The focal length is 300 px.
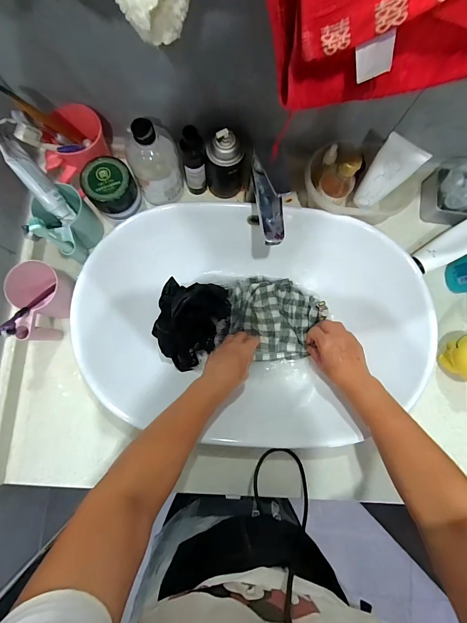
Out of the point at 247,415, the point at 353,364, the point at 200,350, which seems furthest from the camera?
the point at 200,350

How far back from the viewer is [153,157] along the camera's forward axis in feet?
1.54

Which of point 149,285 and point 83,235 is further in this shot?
point 149,285

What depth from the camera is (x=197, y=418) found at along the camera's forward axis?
412 millimetres

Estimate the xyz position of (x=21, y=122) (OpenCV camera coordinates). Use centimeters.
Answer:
(-27.7, -24.7, 39.9)

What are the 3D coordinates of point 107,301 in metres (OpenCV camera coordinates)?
(-0.214, -0.017, 0.520)

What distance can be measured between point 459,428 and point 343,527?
87.6cm

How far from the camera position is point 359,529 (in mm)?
1141

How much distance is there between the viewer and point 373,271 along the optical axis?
0.55 meters

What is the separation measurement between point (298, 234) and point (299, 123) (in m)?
0.18

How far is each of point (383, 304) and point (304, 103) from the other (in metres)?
0.39

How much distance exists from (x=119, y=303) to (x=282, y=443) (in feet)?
1.18

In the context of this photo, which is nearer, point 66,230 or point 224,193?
point 66,230

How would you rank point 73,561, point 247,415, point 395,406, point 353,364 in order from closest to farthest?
point 73,561, point 395,406, point 353,364, point 247,415

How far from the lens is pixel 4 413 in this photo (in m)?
0.49

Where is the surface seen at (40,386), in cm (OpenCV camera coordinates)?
(-32.7, 12.8, 51.8)

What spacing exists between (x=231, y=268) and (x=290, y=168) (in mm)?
213

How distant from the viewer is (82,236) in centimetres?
50.2

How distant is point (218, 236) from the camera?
57.2cm

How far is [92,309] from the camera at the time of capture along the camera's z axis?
1.642 feet

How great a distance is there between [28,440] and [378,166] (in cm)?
71.2

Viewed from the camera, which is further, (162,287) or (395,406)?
(162,287)

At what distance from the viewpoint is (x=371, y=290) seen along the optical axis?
1.843 feet
